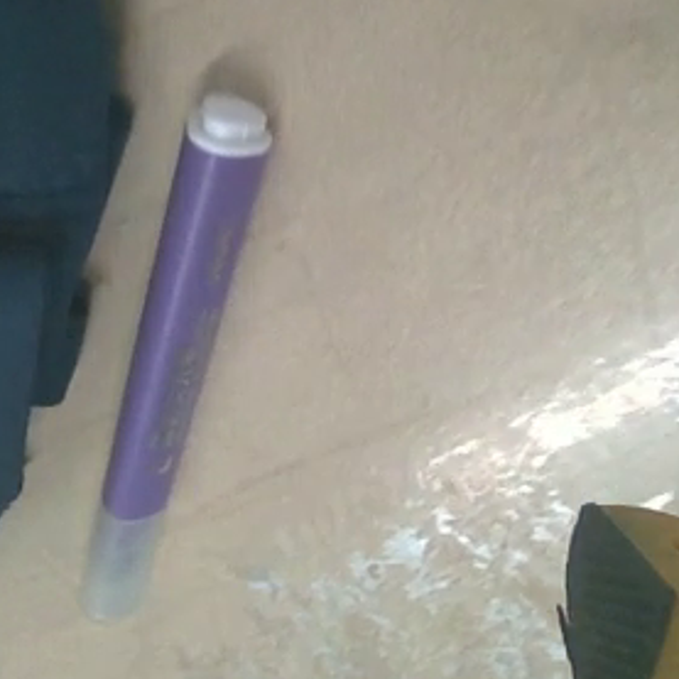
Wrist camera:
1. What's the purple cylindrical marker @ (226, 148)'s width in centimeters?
1.4 centimetres
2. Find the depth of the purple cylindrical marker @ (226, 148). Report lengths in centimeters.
16.6 centimetres
